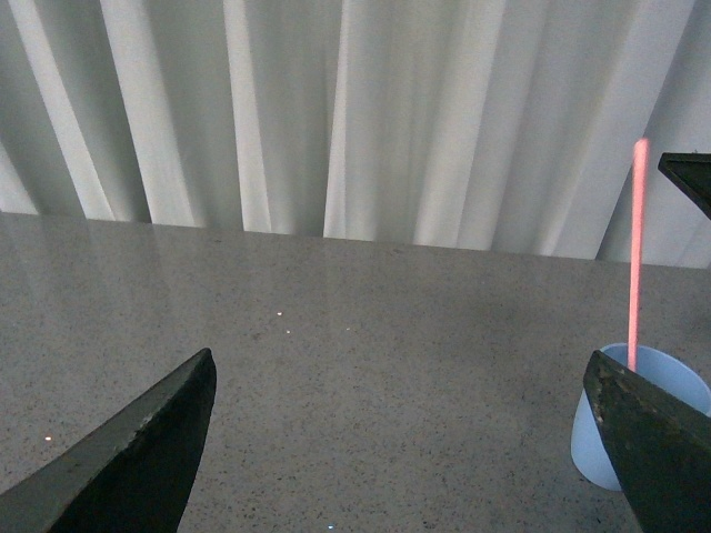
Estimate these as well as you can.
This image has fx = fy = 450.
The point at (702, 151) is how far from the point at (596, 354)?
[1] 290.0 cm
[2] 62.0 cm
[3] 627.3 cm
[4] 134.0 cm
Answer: 2
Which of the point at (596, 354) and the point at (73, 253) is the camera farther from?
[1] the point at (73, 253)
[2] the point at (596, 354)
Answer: 1
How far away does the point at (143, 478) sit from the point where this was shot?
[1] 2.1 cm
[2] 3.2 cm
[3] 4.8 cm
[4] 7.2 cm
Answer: 4
